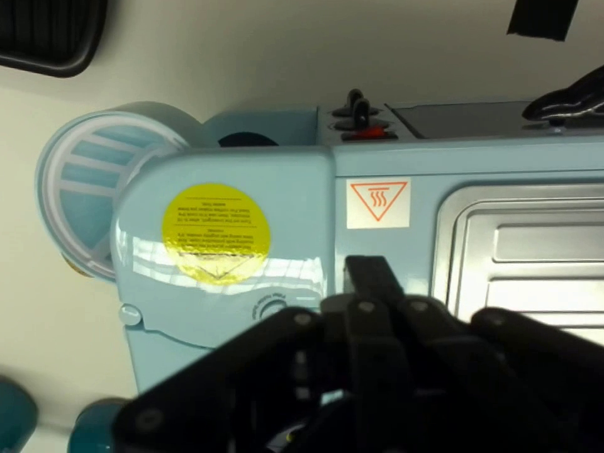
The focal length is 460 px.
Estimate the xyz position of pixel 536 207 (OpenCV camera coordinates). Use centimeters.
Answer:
(12.8, -1.0, 26.0)

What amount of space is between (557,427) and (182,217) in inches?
8.76

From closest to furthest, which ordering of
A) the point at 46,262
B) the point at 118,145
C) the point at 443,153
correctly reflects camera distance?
1. the point at 443,153
2. the point at 118,145
3. the point at 46,262

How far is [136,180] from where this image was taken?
0.861 feet

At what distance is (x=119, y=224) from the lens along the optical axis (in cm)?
27.1

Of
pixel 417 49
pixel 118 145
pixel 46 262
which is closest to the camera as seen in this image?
pixel 118 145

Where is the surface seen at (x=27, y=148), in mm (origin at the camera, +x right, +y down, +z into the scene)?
(-282, -81, 462)

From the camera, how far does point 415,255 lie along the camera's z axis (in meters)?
0.27

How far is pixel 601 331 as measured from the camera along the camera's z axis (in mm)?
291

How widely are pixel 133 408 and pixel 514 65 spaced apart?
1.444 ft

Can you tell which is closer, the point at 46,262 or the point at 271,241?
the point at 271,241

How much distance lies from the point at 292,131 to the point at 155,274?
207 millimetres

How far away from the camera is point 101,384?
1.893 ft

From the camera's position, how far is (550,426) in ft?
0.26

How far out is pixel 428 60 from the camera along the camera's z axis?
0.42 metres

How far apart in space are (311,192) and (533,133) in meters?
0.13

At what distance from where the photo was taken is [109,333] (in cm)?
54.4

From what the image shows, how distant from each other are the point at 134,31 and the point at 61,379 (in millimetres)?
437

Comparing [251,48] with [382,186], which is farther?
[251,48]

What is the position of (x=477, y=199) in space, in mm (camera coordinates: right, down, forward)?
(96, -15, 259)

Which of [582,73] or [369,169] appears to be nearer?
[369,169]

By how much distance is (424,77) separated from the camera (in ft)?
1.41

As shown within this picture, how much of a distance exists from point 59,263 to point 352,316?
48.3 centimetres
